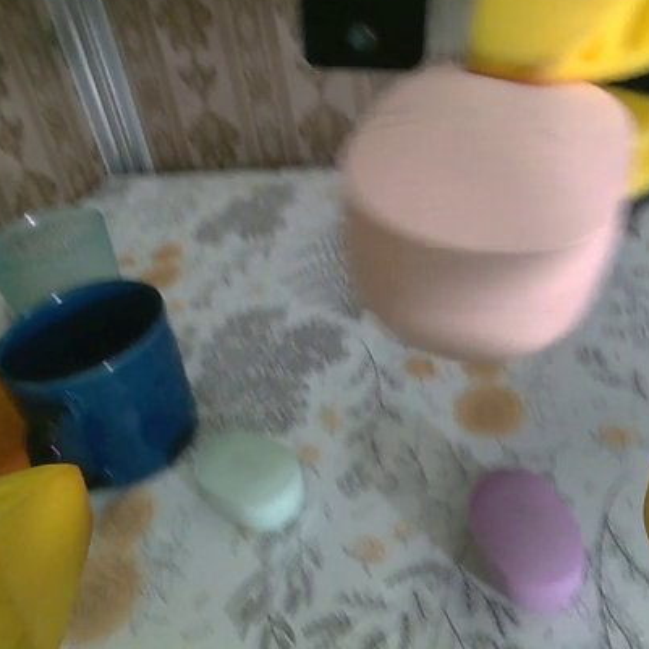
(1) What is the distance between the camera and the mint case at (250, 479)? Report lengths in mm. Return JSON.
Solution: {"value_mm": 305}
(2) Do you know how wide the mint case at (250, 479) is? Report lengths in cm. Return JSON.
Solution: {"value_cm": 4.3}
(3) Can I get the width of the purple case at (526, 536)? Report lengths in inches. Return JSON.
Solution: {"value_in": 1.6}
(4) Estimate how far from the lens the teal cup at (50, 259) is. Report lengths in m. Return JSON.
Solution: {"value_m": 0.377}
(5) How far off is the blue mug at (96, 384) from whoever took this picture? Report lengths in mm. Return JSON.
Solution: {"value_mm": 298}
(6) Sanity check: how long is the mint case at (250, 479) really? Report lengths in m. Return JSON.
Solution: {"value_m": 0.061}
